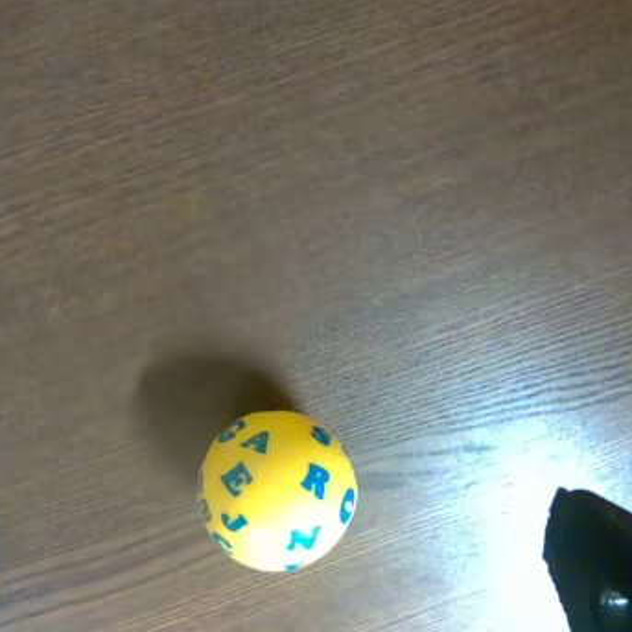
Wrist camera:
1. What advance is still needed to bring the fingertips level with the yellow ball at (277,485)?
10.5 cm.
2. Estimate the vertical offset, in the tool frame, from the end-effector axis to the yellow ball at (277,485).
Down: 8.8 cm.
